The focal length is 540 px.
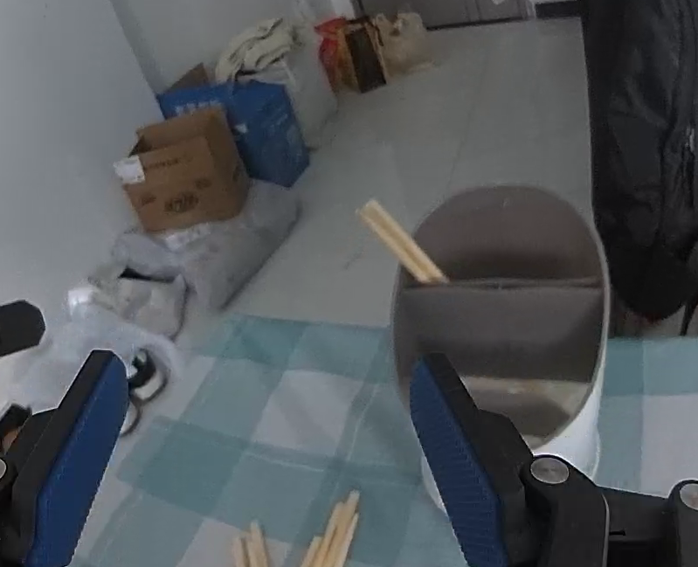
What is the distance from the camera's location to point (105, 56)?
3.849 feet

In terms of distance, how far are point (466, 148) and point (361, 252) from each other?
487mm

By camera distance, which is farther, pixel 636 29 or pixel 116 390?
pixel 636 29

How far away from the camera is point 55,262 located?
1.109m

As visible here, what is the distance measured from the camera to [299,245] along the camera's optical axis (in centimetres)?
132.0

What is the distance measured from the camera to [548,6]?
208.7 cm

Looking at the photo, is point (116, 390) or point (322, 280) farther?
point (322, 280)

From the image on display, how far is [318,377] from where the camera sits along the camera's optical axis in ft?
1.431

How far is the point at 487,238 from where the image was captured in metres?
0.286

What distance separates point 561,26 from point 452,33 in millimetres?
505

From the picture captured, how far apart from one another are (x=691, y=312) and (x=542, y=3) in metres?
2.006

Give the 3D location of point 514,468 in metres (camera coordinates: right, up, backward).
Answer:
(0.029, -0.032, -0.086)

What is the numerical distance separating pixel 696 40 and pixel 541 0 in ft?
7.108

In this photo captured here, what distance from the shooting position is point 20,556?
0.061m

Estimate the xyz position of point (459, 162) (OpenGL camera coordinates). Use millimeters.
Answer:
(305, 317, -1410)

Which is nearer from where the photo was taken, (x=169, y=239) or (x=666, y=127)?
(x=666, y=127)

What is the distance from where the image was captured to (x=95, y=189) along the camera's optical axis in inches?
47.16
